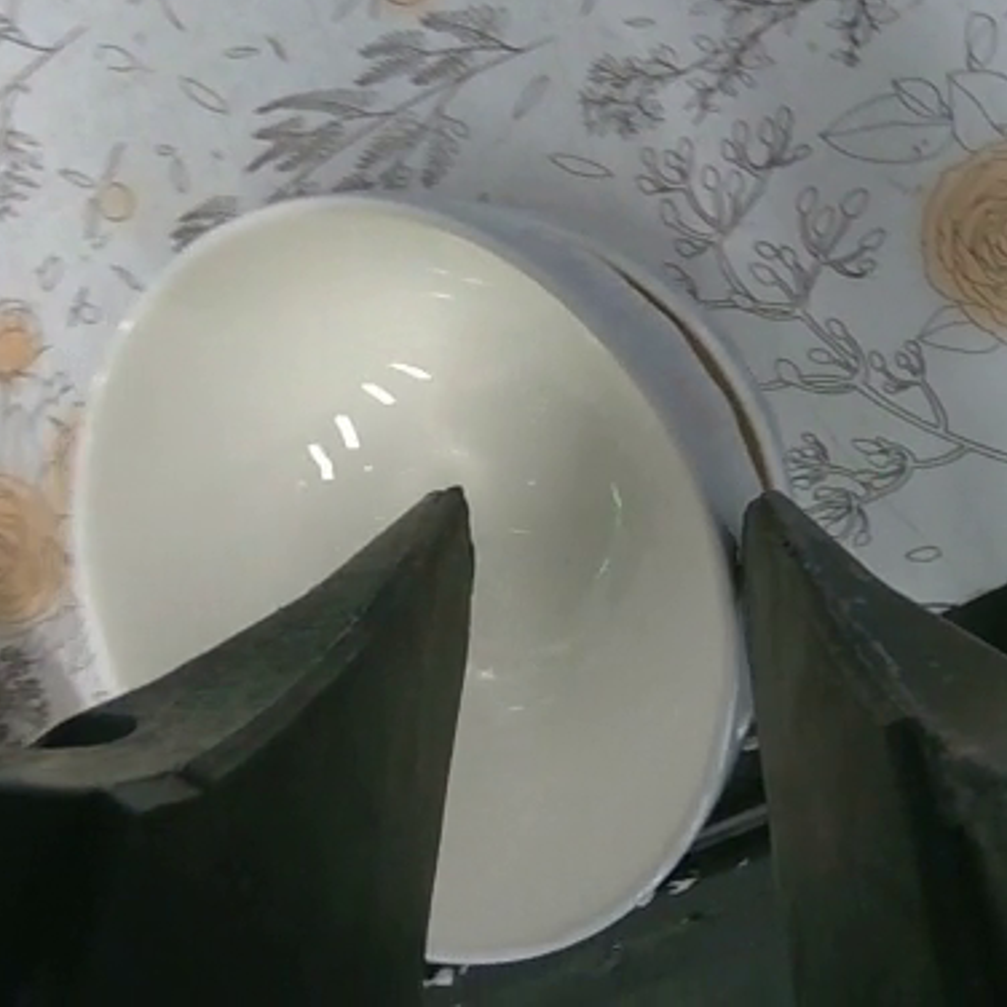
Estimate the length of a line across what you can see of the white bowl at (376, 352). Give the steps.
Real size: about 11.3 cm
Opposite edges: (158, 285), (722, 776)
Size in pixels = sqrt((722 - 158)^2 + (776 - 285)^2) = 748 px
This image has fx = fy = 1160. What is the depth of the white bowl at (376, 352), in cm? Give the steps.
Depth = focal length * real size / size in pixels = 1160 * 11.3 / 748 = 17.5 cm
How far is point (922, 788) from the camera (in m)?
0.069
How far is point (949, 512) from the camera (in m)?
0.242
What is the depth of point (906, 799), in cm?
7.3
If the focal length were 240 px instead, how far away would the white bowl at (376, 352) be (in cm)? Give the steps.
Depth = focal length * real size / size in pixels = 240 * 11.3 / 748 = 3.6 cm
